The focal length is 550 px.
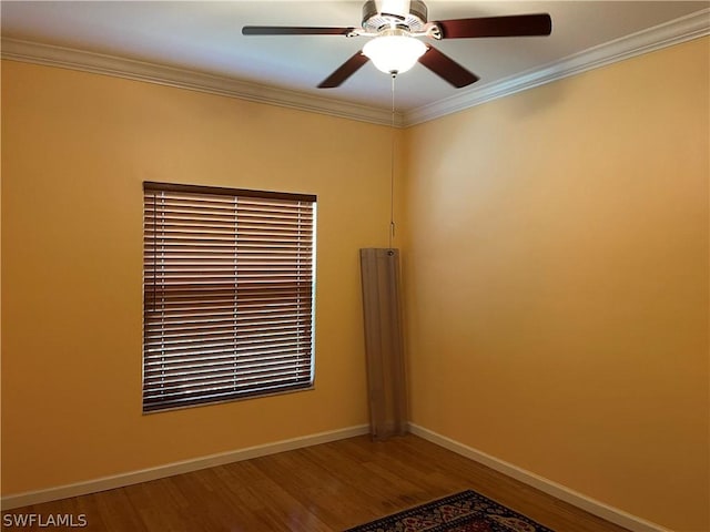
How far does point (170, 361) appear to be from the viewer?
3.55 metres

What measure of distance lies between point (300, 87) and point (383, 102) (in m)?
0.69

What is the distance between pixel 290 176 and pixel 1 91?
1.78m

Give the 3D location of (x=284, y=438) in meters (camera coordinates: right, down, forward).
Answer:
(-0.51, 1.25, 3.97)

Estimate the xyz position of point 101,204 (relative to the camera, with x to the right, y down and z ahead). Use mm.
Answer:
(-1515, -368, 3264)

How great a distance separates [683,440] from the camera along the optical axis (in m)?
2.73

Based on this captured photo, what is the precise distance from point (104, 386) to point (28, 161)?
1373 mm

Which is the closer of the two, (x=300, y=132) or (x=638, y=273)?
(x=638, y=273)

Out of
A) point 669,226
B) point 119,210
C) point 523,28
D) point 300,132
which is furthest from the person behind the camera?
point 300,132

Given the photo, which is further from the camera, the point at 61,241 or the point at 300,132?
the point at 300,132

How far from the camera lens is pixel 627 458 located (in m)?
2.95

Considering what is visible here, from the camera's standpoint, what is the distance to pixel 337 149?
4.18m

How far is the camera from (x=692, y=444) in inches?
106

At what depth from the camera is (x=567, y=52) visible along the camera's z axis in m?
3.10

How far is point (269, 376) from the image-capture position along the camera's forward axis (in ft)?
12.9

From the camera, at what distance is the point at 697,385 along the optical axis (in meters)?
2.67

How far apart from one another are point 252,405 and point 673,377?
261 cm

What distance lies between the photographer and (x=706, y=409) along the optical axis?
264cm

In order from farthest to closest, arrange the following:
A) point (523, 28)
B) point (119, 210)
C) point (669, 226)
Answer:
point (119, 210), point (669, 226), point (523, 28)

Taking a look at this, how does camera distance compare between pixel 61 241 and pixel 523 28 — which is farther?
pixel 61 241

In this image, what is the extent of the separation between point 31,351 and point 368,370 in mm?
2274

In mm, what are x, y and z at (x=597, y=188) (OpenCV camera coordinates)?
(1369, -435, 3084)

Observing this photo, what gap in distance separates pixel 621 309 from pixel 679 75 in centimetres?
122
